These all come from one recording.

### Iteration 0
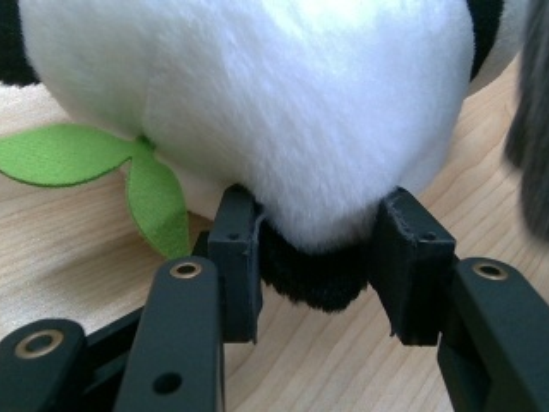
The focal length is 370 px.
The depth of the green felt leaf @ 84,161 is 9.2 centimetres.
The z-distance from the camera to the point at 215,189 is 10.4 centimetres.

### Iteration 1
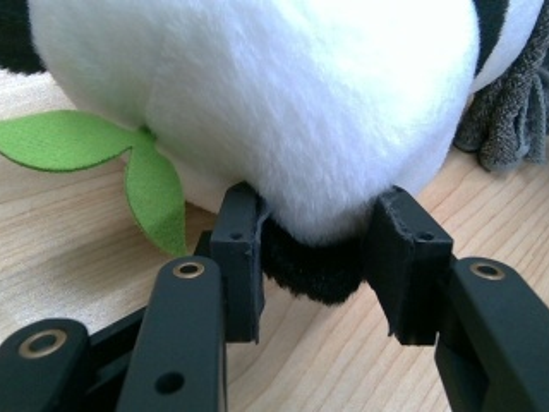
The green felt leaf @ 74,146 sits 9.8 centimetres from the camera.
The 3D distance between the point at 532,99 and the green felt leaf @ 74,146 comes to 25.4 centimetres.
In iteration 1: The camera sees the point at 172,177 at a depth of 10.3 centimetres.
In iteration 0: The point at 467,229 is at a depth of 20.8 centimetres.
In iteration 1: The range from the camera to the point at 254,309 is 8.0 centimetres.
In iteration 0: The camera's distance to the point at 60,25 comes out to 9.4 centimetres.
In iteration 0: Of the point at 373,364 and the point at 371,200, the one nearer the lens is the point at 371,200.
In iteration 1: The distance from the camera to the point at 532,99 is 22.8 centimetres.
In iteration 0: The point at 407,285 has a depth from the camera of 7.7 centimetres.
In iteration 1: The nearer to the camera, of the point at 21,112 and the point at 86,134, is the point at 86,134.
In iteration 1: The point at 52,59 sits 9.7 centimetres from the camera.
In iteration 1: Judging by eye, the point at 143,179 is 9.6 centimetres from the camera.
